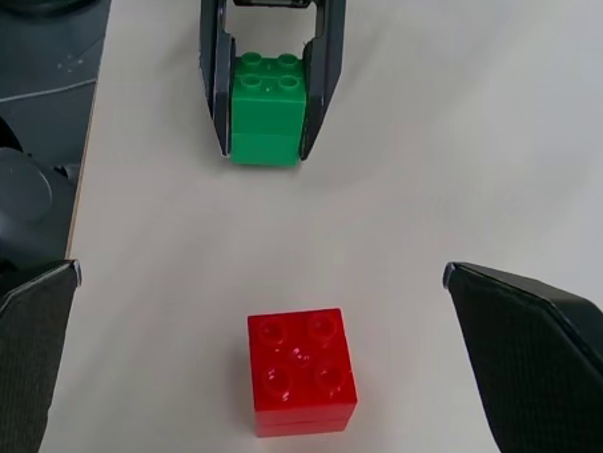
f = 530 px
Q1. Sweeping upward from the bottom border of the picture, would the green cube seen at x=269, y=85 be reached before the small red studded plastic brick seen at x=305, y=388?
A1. no

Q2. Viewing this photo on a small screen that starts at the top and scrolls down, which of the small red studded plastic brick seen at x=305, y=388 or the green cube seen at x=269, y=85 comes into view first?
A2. the green cube

